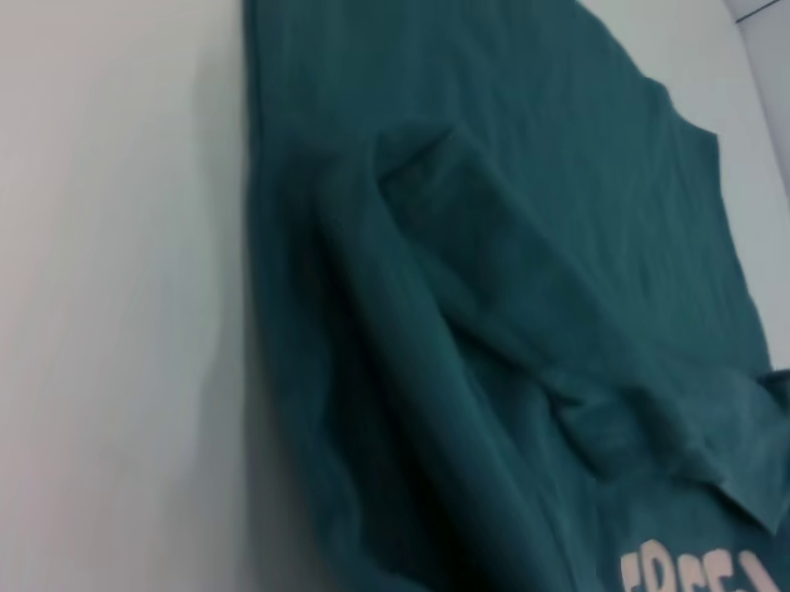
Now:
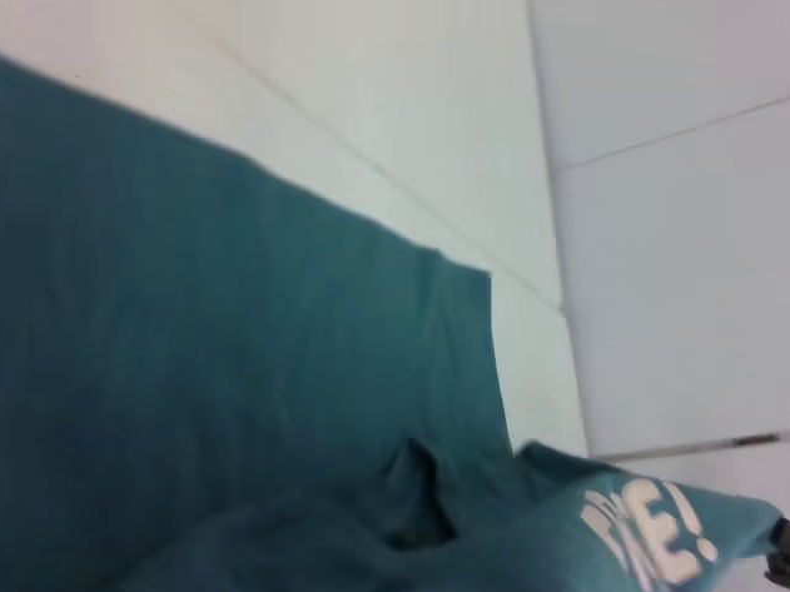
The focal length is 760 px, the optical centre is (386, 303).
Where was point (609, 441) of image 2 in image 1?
out of view
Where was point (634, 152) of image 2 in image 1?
out of view
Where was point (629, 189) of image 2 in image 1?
out of view
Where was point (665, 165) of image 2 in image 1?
out of view
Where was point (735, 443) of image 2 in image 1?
out of view
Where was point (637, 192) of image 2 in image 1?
out of view
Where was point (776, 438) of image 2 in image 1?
out of view
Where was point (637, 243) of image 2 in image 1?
out of view
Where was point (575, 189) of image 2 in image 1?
out of view
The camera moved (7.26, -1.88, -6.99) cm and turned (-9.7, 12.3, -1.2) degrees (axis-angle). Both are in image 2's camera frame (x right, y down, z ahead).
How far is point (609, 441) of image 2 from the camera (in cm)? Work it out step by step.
Same point in image 1: out of view, so can't triangulate
Estimated depth ≈ 90.5 cm
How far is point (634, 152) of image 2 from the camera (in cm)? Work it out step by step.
Same point in image 1: out of view, so can't triangulate
Estimated depth ≈ 96.6 cm
